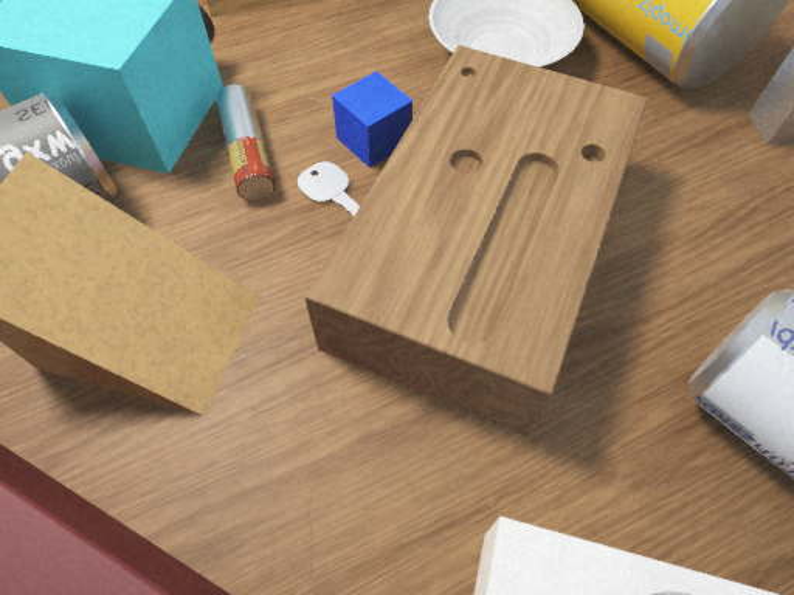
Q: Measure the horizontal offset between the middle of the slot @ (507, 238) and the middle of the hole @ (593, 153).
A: 60 millimetres.
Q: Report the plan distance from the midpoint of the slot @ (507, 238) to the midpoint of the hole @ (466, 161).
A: 41 millimetres.
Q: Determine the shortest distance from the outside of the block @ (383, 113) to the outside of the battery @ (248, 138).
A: 37 millimetres.
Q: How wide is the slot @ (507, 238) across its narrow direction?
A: 17 millimetres.
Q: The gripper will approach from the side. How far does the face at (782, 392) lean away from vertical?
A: 42°.
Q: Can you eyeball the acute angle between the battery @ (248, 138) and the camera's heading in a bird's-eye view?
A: 18°.
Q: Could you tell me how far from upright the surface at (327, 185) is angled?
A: 90°.
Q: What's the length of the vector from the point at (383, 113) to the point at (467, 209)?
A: 80 millimetres.
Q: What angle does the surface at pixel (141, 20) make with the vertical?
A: 90°.
